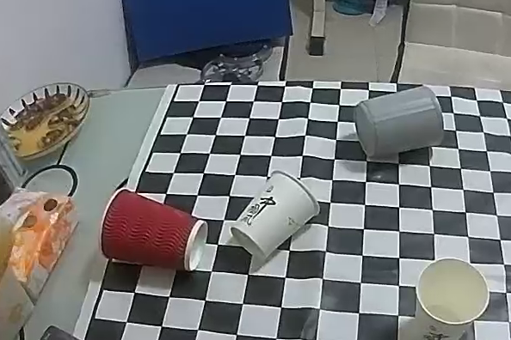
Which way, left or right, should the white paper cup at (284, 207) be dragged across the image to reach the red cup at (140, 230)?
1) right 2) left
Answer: 2
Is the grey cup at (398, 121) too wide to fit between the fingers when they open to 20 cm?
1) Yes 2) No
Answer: 2
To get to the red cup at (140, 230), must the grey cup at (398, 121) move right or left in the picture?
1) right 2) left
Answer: 2
